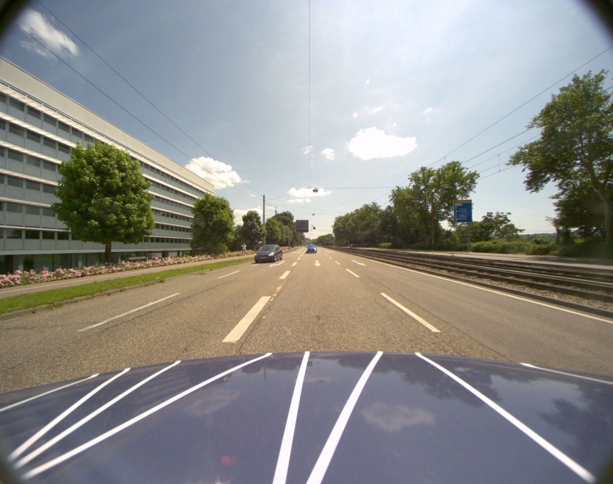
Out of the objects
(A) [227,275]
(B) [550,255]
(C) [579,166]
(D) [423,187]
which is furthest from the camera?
(D) [423,187]

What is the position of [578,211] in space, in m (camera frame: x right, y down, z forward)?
(29.34, -3.56, 23.29)

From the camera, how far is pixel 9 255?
90.0 feet

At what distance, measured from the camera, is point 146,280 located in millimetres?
10156

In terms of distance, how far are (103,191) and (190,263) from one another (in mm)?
8322

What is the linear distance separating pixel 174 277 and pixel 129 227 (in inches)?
251

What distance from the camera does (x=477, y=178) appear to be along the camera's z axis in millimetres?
38326

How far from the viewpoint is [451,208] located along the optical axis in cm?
4213

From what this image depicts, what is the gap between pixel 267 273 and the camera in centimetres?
1252

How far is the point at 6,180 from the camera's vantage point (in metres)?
27.1

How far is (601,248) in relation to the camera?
18017 mm

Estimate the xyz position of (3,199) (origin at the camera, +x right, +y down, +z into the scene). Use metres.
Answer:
(-36.70, -5.40, 25.93)

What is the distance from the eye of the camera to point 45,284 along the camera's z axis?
9860 mm

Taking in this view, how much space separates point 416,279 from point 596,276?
7.96 m

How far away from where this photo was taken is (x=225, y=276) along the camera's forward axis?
39.0 feet

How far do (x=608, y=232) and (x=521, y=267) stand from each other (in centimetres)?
1517

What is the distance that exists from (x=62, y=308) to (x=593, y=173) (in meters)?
39.5

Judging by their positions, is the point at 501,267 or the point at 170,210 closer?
the point at 501,267

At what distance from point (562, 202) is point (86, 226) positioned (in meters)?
41.4

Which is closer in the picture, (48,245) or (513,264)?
(513,264)

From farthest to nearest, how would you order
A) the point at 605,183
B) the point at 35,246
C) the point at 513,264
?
the point at 35,246 > the point at 605,183 > the point at 513,264

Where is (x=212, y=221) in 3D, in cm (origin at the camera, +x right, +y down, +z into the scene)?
(-1115, -273, 2522)

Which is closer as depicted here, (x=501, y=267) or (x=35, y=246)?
(x=501, y=267)
